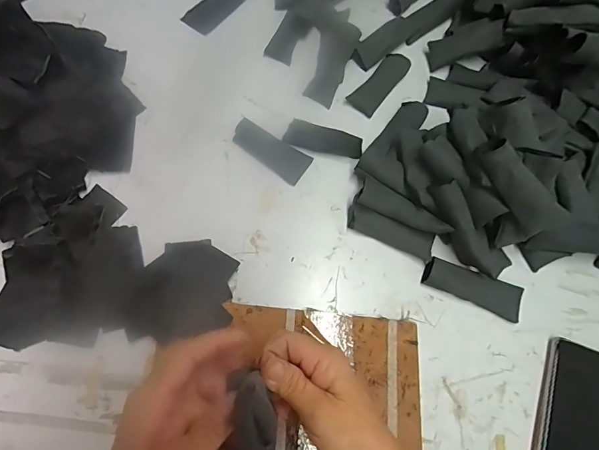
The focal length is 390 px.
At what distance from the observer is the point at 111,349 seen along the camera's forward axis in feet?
1.308

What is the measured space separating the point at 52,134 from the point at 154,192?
0.145 meters

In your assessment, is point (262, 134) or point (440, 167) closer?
point (440, 167)

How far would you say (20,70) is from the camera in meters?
0.433

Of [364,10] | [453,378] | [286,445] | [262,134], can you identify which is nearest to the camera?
[286,445]

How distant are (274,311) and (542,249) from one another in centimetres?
30.5

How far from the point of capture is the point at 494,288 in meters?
0.447

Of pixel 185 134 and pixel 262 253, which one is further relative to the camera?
pixel 185 134

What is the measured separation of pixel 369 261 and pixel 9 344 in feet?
1.336

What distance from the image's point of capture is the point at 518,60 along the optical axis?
53.1 centimetres

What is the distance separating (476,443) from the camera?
394 mm

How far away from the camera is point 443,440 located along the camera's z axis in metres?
0.393

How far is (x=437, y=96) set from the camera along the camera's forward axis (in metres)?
0.553

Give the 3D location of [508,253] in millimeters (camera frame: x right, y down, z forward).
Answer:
(247, 34, 482)

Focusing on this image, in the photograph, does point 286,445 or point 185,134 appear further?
point 185,134

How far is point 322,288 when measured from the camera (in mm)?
443

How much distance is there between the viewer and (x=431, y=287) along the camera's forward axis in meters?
0.451

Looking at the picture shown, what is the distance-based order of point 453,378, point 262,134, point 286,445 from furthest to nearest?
point 262,134 → point 453,378 → point 286,445

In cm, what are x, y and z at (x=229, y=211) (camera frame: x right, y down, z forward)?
(-8.8, -1.7, 46.9)

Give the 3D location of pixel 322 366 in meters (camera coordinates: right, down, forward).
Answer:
(0.015, 0.096, 0.266)

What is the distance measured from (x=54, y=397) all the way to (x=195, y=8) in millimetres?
570

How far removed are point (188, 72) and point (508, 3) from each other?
0.437 meters

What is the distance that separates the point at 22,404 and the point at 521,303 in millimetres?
542
